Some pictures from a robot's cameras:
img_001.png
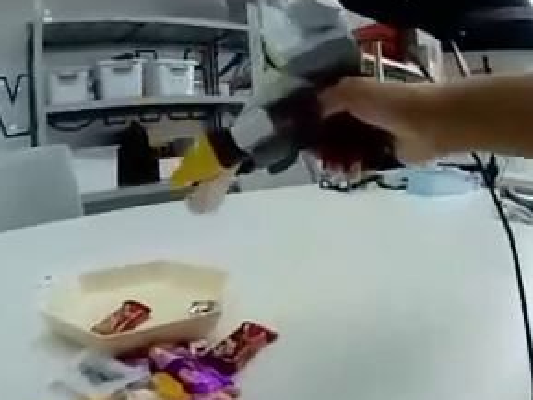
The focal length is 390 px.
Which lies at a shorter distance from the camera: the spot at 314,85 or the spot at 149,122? spot at 314,85
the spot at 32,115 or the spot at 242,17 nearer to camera spot at 32,115
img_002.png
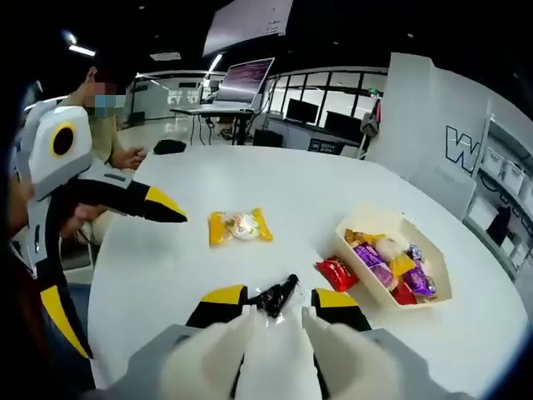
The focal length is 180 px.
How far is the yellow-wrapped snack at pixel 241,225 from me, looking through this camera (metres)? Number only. 0.2
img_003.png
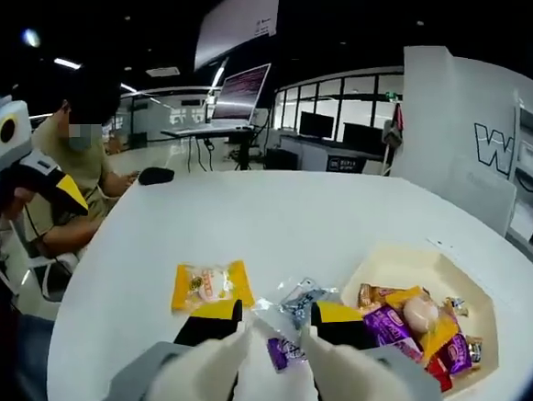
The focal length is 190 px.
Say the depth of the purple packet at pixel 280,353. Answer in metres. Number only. 0.1
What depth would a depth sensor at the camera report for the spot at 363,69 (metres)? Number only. 2.7
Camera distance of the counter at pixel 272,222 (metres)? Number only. 0.3
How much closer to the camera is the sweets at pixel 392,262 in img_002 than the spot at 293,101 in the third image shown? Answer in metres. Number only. 4.9
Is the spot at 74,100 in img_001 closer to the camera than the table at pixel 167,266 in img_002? No
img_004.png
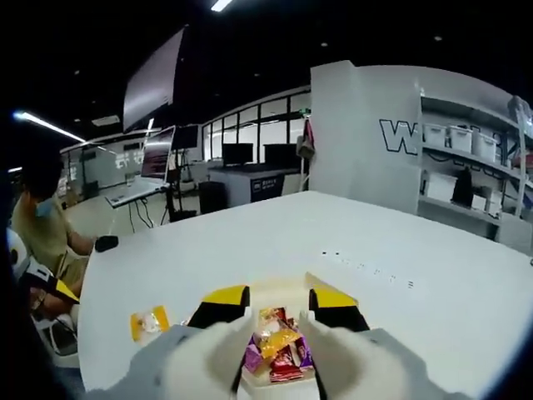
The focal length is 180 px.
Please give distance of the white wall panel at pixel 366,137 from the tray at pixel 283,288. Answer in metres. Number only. 2.4
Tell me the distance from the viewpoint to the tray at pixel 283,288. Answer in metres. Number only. 0.3
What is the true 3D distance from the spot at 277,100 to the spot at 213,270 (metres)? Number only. 4.1
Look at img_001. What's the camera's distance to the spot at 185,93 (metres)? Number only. 2.4
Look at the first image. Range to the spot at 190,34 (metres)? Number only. 2.7
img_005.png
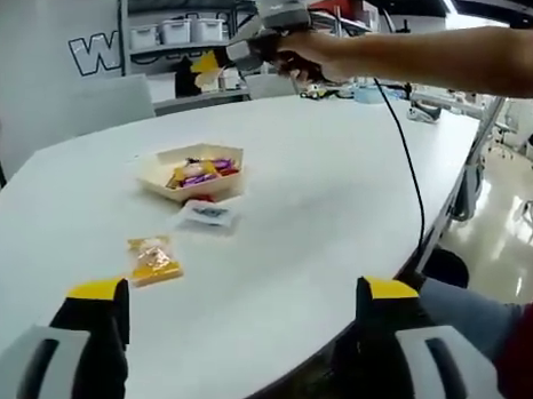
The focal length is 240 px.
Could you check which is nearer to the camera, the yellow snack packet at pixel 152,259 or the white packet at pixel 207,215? yellow snack packet
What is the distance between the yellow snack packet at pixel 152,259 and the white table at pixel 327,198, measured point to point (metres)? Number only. 0.3
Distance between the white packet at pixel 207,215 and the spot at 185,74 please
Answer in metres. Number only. 2.5
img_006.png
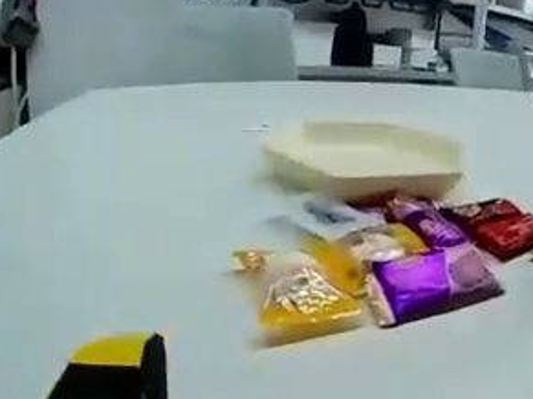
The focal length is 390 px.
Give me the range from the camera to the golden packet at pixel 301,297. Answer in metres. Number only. 0.2
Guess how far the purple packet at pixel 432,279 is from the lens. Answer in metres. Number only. 0.2
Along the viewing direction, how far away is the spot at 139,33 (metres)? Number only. 2.4
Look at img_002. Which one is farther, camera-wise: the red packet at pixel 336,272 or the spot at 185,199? spot at 185,199
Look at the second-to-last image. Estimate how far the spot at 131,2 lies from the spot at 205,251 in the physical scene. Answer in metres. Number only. 2.5
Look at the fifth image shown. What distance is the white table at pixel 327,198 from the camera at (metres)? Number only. 0.4
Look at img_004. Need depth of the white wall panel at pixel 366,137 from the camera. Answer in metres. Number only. 2.1
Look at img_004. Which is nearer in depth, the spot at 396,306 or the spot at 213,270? spot at 396,306
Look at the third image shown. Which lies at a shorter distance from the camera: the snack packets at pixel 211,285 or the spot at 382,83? snack packets at pixel 211,285
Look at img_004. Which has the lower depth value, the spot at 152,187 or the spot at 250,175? spot at 152,187
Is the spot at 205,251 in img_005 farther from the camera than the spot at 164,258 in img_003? Yes
